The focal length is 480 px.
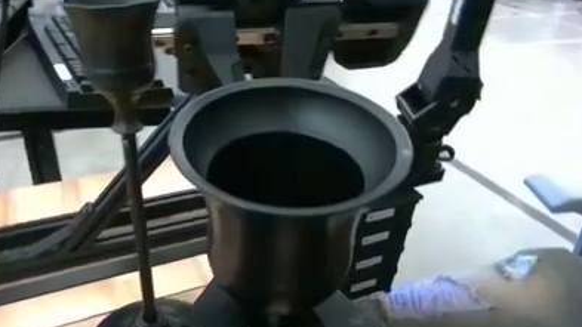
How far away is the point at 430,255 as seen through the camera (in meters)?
1.897

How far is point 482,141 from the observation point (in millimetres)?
2852

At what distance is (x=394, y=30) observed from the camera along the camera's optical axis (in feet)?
0.938

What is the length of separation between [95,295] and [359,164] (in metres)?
0.449

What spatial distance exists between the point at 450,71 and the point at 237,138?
0.584m

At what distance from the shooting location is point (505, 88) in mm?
3646

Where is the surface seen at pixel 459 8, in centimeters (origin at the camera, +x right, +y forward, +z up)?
(20.0, 62.2, 18.5)

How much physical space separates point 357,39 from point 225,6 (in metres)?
0.081

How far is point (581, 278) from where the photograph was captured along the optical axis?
75.4cm

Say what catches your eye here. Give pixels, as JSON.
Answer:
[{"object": "candle stick holder", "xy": [274, 209]}]

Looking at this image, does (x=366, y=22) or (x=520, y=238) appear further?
(x=520, y=238)

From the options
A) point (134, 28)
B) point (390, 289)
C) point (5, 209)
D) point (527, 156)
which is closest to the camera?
point (134, 28)

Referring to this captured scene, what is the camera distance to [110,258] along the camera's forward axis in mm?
485

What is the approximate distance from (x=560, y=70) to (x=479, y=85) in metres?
3.964

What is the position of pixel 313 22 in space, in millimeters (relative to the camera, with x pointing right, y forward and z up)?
(10, 245, 68)

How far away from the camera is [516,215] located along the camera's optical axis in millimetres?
2208

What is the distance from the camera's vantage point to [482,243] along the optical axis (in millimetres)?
2004
